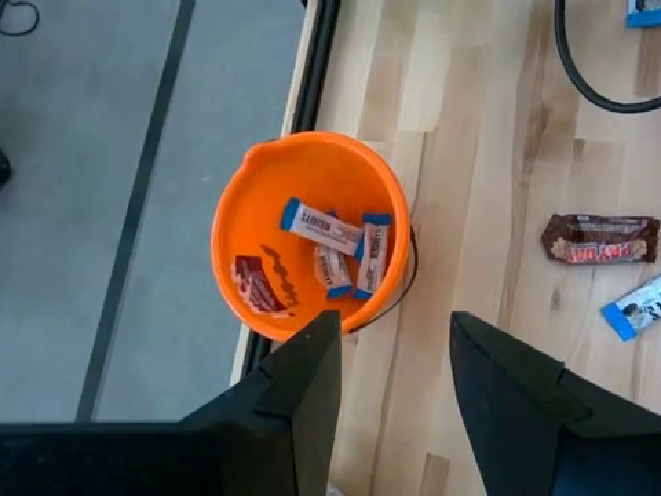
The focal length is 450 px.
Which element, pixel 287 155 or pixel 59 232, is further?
pixel 59 232

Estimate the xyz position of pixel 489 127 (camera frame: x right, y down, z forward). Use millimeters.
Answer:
(160, -121, 440)

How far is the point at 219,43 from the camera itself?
167.4cm

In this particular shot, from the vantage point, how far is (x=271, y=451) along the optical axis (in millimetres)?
49

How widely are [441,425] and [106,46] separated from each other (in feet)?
6.747

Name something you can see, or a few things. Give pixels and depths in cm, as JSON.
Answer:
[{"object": "orange basket", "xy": [259, 218], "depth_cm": 41.6}]

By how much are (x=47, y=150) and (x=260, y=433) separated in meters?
2.264

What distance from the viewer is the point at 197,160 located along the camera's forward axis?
163.2 cm

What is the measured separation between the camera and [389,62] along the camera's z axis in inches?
19.36

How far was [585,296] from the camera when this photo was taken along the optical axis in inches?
15.17

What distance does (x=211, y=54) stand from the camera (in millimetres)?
1680

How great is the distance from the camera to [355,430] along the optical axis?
17.58 inches

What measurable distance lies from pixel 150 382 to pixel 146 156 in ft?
2.719

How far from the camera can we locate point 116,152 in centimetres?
178.8

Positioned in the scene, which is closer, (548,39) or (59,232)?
(548,39)

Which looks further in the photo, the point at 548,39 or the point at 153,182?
the point at 153,182

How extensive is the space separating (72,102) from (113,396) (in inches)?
47.72

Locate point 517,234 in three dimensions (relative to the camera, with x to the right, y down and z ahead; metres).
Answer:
(0.178, -0.012, 0.415)
